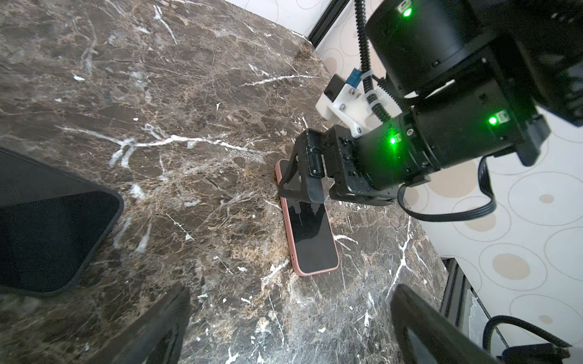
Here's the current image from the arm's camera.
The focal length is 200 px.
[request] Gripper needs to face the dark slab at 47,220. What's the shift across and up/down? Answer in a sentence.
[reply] It needs 165 mm left and 2 mm up.
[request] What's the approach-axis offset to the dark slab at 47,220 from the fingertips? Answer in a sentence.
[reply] I'd say 55 mm.
